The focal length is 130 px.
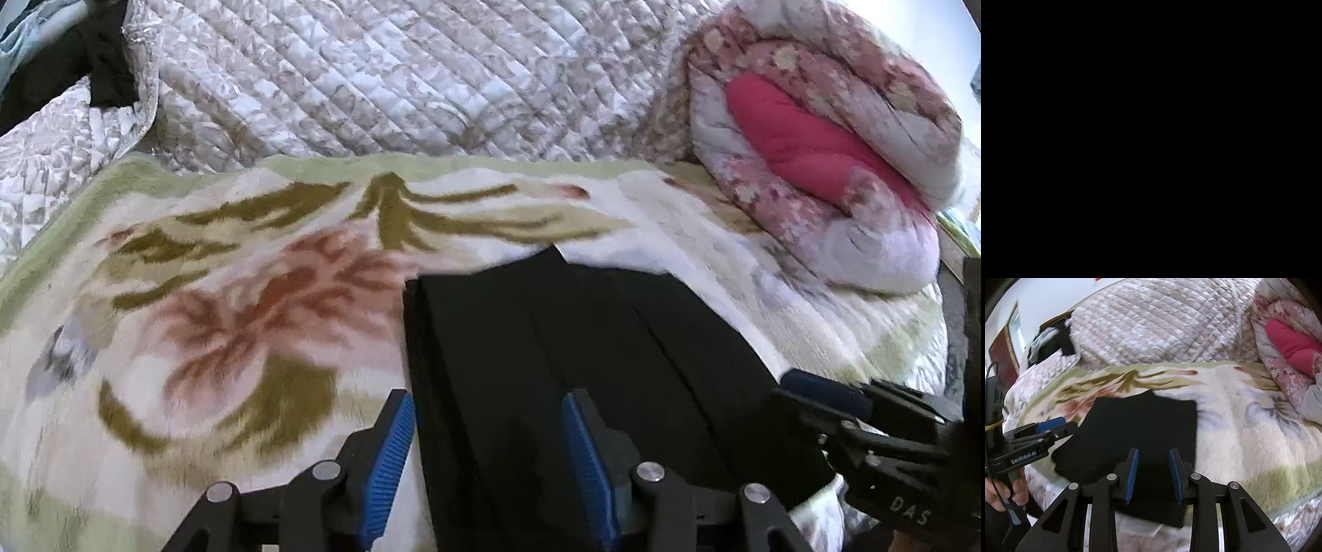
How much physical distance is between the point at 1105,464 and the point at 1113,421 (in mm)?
81

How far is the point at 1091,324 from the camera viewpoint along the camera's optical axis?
0.476 meters

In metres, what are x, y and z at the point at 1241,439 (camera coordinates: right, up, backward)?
(0.133, -0.030, -0.161)

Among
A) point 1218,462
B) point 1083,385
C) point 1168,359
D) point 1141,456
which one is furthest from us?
point 1168,359

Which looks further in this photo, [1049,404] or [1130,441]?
[1049,404]

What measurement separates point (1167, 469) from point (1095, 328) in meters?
0.685

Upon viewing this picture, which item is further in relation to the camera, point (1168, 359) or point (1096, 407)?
point (1168, 359)

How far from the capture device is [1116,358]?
1.747 ft

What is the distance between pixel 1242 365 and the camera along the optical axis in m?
0.339

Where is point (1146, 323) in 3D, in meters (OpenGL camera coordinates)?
(-0.024, 0.402, -0.434)

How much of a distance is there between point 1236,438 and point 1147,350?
0.464 meters

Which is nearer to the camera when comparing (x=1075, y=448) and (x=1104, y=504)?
(x=1104, y=504)

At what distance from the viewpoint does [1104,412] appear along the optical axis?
0.769ft

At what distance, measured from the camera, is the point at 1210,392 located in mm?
263

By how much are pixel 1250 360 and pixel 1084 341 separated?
2.536 feet

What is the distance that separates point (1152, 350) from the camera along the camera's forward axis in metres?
0.469

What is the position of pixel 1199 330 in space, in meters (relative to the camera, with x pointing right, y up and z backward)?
(0.173, 0.328, -0.372)

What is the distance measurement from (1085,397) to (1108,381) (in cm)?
10.8

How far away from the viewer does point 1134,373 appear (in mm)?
435

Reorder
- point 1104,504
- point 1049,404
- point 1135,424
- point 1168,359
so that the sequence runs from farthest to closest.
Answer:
point 1168,359
point 1049,404
point 1135,424
point 1104,504

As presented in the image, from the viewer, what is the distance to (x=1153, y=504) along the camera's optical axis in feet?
0.397

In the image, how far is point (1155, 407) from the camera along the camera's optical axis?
0.234 meters

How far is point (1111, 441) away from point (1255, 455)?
21.0 cm
